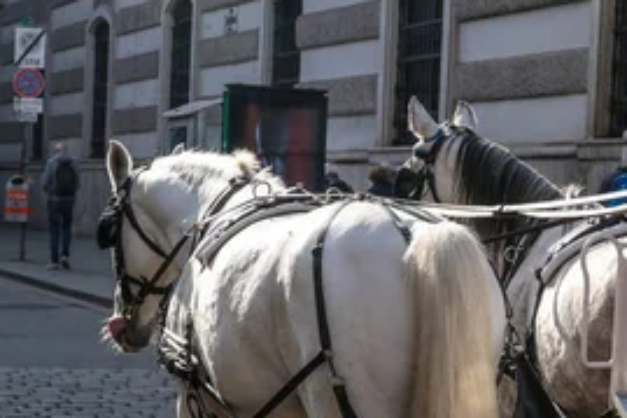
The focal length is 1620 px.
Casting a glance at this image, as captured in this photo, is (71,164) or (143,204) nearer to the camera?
(143,204)

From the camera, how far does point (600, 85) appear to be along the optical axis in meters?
14.9

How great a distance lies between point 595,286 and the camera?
5645 mm

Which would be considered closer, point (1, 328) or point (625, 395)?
point (625, 395)

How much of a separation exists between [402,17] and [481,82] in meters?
2.79

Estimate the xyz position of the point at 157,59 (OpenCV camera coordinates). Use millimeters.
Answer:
(-2656, -2538, 28168)

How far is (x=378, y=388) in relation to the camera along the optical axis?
4457mm

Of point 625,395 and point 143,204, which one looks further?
point 143,204

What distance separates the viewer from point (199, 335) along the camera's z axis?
528cm

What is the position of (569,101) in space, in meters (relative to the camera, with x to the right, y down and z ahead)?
(2.43, -1.02, 15.35)

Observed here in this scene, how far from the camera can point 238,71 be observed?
80.5 feet

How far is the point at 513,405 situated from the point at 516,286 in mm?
1998

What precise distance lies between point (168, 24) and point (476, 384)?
2403 cm

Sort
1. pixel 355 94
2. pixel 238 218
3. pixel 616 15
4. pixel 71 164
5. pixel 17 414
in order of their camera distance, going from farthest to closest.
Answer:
1. pixel 71 164
2. pixel 355 94
3. pixel 616 15
4. pixel 17 414
5. pixel 238 218

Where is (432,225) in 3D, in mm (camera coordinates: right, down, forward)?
(330, 45, 4509)

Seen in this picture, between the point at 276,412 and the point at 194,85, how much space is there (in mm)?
21495

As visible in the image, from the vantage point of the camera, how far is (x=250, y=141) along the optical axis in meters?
19.2

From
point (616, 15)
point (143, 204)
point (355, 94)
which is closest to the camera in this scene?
point (143, 204)

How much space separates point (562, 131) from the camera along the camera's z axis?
1540 cm

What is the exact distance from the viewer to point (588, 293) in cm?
565

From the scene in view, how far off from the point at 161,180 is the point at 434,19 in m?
12.5

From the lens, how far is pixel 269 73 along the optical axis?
2356 cm

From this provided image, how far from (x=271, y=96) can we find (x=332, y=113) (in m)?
1.32
